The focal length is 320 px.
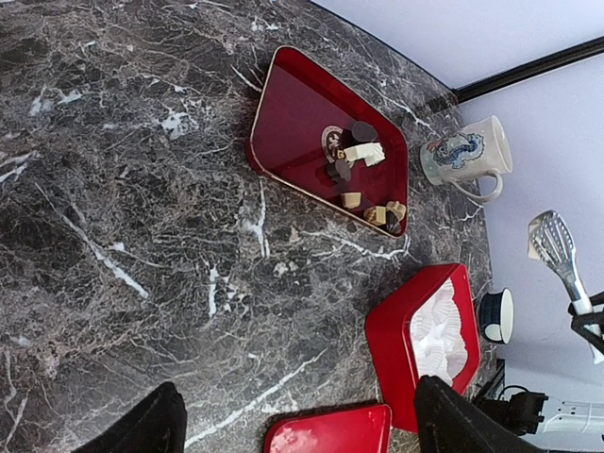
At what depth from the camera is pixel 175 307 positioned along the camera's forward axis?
0.228 metres

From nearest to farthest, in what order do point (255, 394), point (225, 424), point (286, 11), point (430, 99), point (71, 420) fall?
point (71, 420) → point (225, 424) → point (255, 394) → point (286, 11) → point (430, 99)

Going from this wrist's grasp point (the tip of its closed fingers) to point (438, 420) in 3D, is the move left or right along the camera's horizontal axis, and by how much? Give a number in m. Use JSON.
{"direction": "right", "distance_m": 0.038}

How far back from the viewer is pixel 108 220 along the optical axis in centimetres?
20.7

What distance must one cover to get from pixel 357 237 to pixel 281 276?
11.7 cm

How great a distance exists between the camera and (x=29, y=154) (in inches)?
6.80

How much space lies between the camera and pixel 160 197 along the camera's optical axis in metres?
0.235

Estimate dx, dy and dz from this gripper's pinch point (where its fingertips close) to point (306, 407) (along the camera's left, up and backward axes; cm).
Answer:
(-1.0, -12.3, -19.4)

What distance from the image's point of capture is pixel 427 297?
1.128 ft

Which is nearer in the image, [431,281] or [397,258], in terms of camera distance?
[431,281]

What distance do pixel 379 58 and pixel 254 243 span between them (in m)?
0.407

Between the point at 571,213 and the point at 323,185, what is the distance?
0.662m

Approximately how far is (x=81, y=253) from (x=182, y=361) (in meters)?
0.110

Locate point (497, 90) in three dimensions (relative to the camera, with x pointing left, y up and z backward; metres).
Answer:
(-0.547, 0.369, -0.697)

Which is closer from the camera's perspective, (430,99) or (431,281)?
(431,281)

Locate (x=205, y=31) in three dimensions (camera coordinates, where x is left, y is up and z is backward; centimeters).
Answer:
(9.0, 19.9, -28.0)

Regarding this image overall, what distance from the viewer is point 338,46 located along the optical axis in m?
0.417

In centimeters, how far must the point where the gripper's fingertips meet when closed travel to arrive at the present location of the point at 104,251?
17.9

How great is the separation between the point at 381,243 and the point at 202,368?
0.262m

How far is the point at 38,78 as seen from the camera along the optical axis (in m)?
0.177

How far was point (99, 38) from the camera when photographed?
211 millimetres

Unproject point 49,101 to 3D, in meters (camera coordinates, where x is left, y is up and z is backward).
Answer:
(0.185, 0.095, -0.184)

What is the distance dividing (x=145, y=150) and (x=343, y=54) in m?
0.329

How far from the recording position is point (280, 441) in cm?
25.6

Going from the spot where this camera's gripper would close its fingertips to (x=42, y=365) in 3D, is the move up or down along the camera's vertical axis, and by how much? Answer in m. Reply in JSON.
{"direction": "down", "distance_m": 0.039}

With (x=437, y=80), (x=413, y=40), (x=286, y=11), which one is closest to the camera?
(x=286, y=11)
